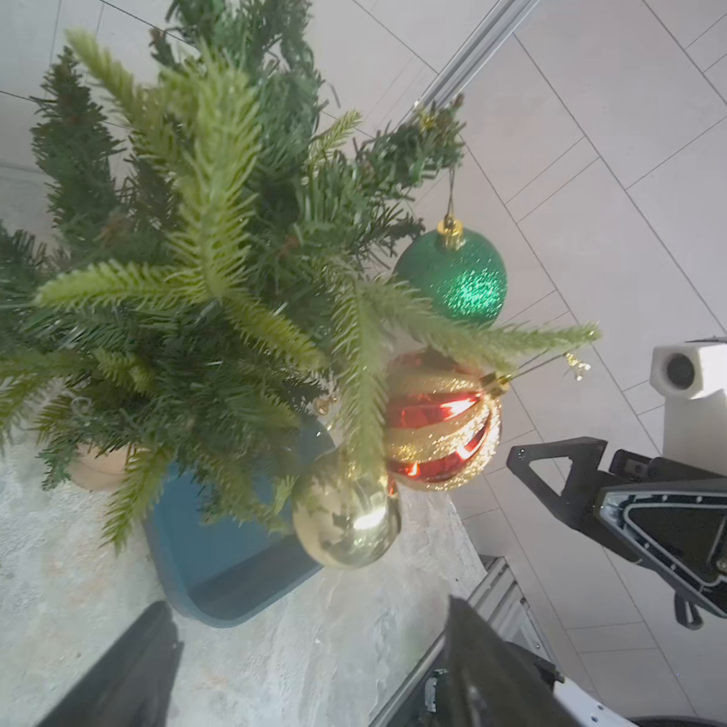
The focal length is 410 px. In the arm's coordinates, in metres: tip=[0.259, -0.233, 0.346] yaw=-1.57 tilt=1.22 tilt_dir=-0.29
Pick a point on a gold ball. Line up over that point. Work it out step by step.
Gold ball: at (347, 513)
Going straight down, the gripper lands at: (47, 676)
Offset right in the image ≈ 0.060 m
Offset up in the image ≈ 0.050 m
Image right, in the arm's axes = (cos(yaw), sin(yaw)) = (cos(-1.57), sin(-1.57)) = (0.001, -1.000)
Image up, in the arm's axes = (-sin(yaw), cos(yaw)) = (1.000, 0.001)
Move = offset right × image right + offset up × image up = 0.060 × (0.001, -1.000) + 0.050 × (1.000, 0.001) = (0.050, -0.060) m
New position = tip + move = (0.259, -0.233) + (0.050, -0.060) = (0.309, -0.293) m
Distance to move = √(0.050² + (-0.060)²) = 0.078 m
Lined up to begin with (within 0.02 m)? 0.078 ≥ 0.02, so no
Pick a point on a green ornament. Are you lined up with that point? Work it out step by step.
Green ornament: at (452, 263)
Going straight down, the gripper lands at: (47, 676)
Offset right in the image ≈ 0.058 m
Offset up in the image ≈ 0.135 m
Image right, in the arm's axes = (cos(yaw), sin(yaw)) = (cos(-1.57), sin(-1.57)) = (0.001, -1.000)
Image up, in the arm's axes = (-sin(yaw), cos(yaw)) = (1.000, 0.001)
Move = offset right × image right + offset up × image up = 0.058 × (0.001, -1.000) + 0.135 × (1.000, 0.001) = (0.135, -0.058) m
New position = tip + move = (0.259, -0.233) + (0.135, -0.058) = (0.394, -0.291) m
Distance to move = √(0.135² + (-0.058)²) = 0.147 m
Lined up (within 0.02 m)? 0.147 ≥ 0.02, so no
